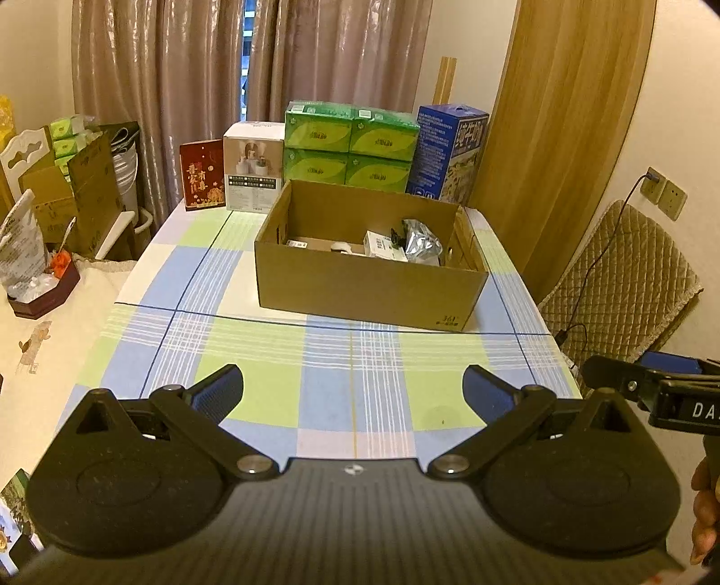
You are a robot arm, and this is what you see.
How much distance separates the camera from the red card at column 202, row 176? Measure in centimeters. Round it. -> 66
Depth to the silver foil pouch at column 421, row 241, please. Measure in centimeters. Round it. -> 58
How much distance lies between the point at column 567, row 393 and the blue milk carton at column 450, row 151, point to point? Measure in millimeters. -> 510
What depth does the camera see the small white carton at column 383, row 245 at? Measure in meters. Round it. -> 0.61
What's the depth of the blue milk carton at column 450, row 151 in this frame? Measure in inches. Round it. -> 25
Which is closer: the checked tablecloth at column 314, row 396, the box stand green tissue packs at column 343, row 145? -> checked tablecloth
